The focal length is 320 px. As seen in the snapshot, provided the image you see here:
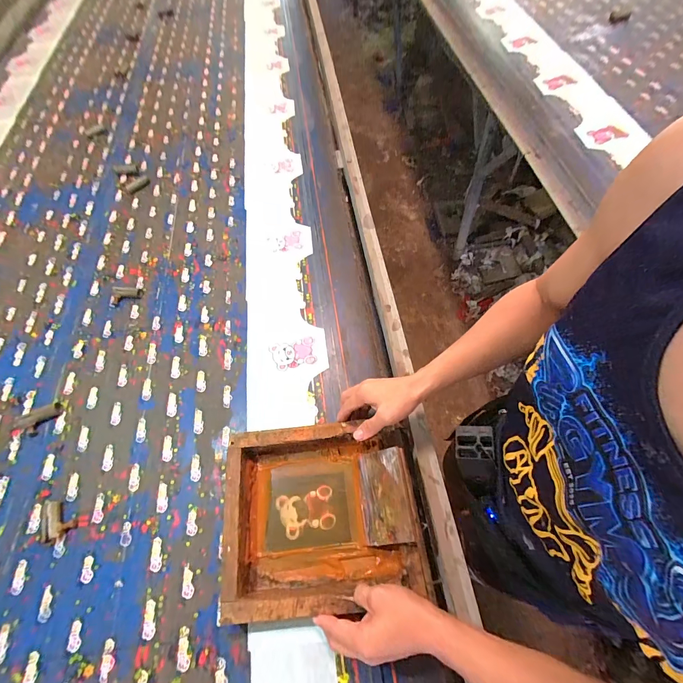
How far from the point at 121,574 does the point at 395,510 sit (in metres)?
0.41

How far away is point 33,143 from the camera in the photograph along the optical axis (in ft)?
3.06

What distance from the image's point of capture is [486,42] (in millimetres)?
1117

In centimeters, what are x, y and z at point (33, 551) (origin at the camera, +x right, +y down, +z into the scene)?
(-46.8, 31.8, 48.9)

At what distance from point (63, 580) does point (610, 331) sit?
2.450ft

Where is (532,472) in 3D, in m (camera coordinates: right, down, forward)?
(0.226, 0.155, 0.383)

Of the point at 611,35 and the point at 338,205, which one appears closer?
the point at 338,205

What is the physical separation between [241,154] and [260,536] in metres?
0.92

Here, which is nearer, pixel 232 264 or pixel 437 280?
pixel 232 264

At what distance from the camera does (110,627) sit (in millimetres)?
445

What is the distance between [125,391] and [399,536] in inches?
21.01

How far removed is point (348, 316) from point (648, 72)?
1.19 meters

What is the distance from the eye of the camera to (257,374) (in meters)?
0.60

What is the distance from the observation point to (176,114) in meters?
0.95

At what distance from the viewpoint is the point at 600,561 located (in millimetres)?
285

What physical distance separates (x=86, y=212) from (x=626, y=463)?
1.11 metres

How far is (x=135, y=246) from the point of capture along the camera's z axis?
757 millimetres

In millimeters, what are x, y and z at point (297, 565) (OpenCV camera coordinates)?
(-63, 323, 465)

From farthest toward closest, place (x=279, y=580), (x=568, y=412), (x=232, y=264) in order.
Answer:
(x=232, y=264)
(x=279, y=580)
(x=568, y=412)

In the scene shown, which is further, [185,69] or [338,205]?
[185,69]

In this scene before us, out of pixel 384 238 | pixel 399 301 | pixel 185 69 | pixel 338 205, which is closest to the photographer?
pixel 338 205

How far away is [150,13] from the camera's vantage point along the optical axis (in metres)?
1.27

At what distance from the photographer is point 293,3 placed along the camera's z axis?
1252 millimetres
